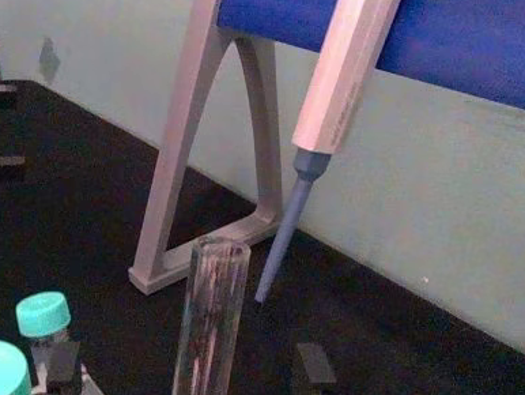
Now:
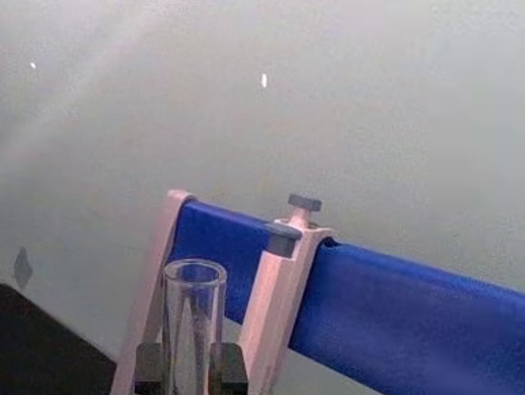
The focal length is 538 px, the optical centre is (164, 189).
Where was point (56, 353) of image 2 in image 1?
[91, 139]
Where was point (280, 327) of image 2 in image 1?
[371, 40]
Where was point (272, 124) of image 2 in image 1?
out of view
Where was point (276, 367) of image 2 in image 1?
[362, 86]
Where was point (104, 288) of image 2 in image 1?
[138, 69]
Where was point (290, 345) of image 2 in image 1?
[379, 65]
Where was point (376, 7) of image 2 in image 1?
out of view
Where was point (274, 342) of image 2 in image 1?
[363, 55]
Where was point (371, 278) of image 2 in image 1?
out of view
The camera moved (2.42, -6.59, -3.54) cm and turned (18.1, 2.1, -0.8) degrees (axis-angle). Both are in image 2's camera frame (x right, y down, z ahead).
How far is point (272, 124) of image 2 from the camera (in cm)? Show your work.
Same point in image 1: out of view, so can't triangulate
Depth by eye ≈ 47.3 cm
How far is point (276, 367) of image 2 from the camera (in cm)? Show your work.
Same point in image 1: (362, 86)
Lens distortion: small
Without the rotation = (362, 86) rotated by (-18.1, -2.1, 0.8) degrees = (338, 260)
Shift in y = 260 - 367 = -107 px
Pixels from centre = 260 - 189 = 71 px
Depth = (focal length * move down - pixels from centre * move ahead) / shift = (538 * (-6.59) - 71 * (-3.54)) / (-107) = (-3545.42 - (-251.34)) / (-107) = -3294.08 / (-107) = 30.8 cm
